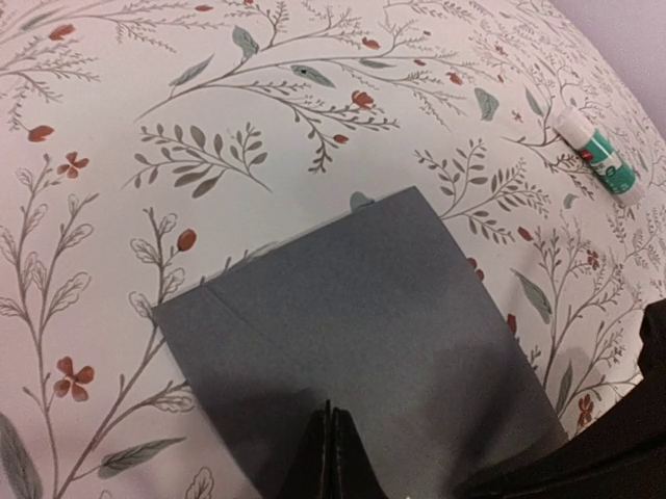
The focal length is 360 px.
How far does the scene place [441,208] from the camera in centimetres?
14.5

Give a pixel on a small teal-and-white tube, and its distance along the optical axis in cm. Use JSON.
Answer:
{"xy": [603, 157], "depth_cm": 19.4}

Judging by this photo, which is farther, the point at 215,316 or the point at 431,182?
the point at 431,182

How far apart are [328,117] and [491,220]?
8.7 cm

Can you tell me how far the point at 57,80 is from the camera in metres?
0.12

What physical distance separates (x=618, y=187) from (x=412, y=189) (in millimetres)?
187

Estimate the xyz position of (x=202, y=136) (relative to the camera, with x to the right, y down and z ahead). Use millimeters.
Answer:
(-49, -41, 125)

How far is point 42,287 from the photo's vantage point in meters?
0.09

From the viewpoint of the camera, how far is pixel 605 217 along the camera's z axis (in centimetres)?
19.2

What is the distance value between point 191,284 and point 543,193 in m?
0.18

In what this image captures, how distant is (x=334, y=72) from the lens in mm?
161

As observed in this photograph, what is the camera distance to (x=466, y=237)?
0.14m

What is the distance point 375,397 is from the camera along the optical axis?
0.10 meters

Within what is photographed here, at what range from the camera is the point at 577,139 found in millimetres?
200

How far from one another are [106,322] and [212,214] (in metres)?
0.05

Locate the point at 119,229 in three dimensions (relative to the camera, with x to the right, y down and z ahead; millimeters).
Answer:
(-69, -5, 103)

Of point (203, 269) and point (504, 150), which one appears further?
point (504, 150)
